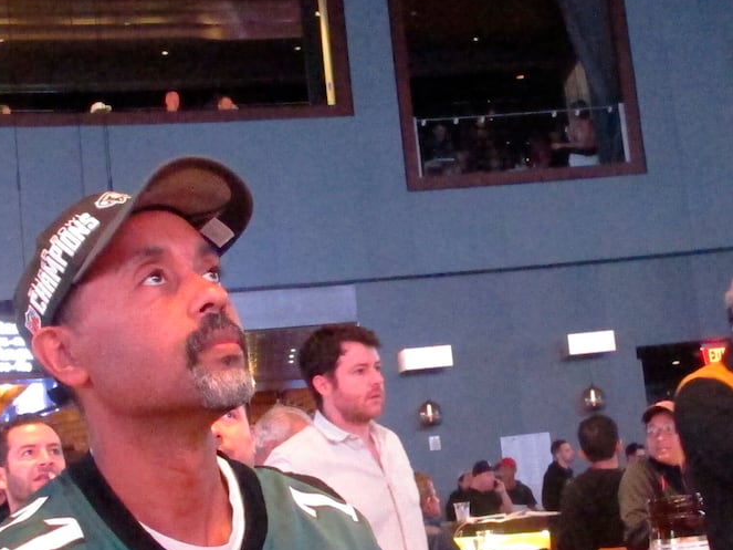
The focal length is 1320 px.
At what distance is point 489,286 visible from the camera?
10464 mm

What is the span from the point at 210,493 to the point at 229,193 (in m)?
0.51

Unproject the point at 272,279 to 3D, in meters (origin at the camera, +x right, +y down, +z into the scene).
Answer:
(-0.71, 0.03, 10.12)

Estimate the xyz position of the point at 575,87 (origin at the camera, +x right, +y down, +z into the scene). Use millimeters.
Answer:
(1899, -1696, 11945)

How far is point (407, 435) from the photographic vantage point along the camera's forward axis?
10.1 meters

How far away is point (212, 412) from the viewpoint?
198 cm

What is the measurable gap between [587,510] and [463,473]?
15.0 feet

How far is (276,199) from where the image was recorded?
10.2 m

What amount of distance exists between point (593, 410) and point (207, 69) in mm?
4381

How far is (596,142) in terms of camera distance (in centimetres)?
1088

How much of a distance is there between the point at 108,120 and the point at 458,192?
9.03 ft

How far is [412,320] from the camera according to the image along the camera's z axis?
10.3m

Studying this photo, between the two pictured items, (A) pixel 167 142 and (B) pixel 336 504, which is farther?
(A) pixel 167 142

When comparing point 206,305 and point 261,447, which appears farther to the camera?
point 261,447

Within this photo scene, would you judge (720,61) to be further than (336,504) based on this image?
Yes

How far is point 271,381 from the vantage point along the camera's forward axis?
10.6m

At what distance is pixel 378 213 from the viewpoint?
10410 mm

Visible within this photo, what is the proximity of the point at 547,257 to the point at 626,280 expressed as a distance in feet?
2.20

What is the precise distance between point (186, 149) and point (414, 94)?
4.15 meters

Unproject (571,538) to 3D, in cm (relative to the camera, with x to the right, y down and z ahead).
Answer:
(86, 111, 553)

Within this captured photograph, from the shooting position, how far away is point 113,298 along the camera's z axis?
2.02 m

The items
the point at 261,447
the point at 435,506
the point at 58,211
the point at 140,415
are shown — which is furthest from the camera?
the point at 58,211

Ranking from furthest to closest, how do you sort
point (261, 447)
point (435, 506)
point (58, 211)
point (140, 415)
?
point (58, 211)
point (435, 506)
point (261, 447)
point (140, 415)
